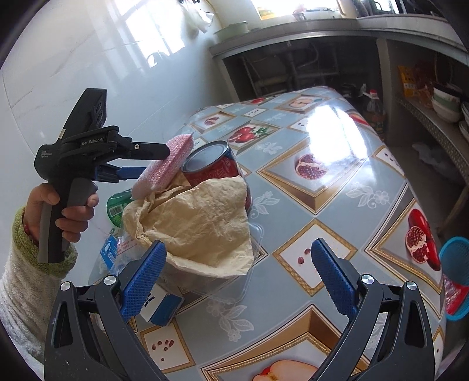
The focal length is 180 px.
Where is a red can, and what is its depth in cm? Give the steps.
Pixel: (217, 173)
Edges: (181, 167), (235, 158)
Size in the image = √((235 − 181)² + (167 − 158)²) = 55 px
True size ≈ 6.2 cm
Distance from the camera = focal length × true size / size in the image = 180 × 6.2 / 55 = 20.3 cm
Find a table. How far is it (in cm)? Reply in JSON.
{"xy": [336, 187], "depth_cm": 21.6}
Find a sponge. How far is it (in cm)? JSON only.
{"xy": [164, 173], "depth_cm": 17.6}
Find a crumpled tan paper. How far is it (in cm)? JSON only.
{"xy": [193, 225], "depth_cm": 15.1}
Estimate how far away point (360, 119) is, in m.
0.31
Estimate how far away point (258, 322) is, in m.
0.14
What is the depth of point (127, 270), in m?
0.07
